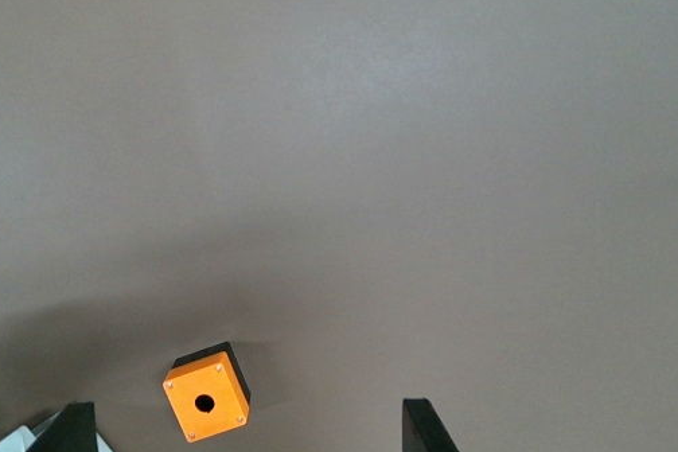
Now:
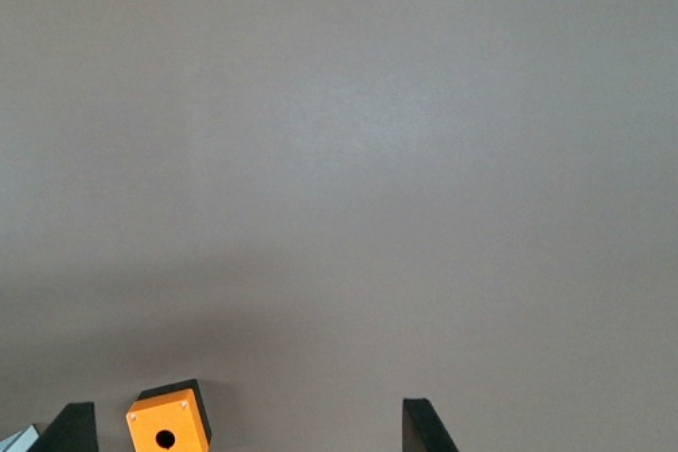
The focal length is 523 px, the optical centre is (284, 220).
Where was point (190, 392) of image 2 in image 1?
[224, 355]
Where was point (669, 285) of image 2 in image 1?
out of view
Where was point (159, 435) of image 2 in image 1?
[198, 400]
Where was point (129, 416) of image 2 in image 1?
[166, 384]
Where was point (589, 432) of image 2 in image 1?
[636, 354]
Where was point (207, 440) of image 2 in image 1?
[247, 400]
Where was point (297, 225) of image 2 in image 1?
[314, 174]
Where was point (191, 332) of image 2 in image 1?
[218, 296]
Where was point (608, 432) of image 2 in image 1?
[656, 353]
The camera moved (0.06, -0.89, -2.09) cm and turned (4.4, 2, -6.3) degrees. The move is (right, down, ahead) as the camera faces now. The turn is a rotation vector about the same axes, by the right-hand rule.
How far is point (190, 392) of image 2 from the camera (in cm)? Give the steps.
In image 1: (224, 355)
Lens distortion: small
With the camera's turn undone = (224, 355) rotated by (-4.4, -2, 6.3) degrees = (187, 391)
Shift in x = 187 - 190 = -3 px, too small to triangulate
Depth ≈ 60.4 cm
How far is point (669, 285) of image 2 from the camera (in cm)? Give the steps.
In image 1: out of view, so can't triangulate
Depth ≈ 61.7 cm
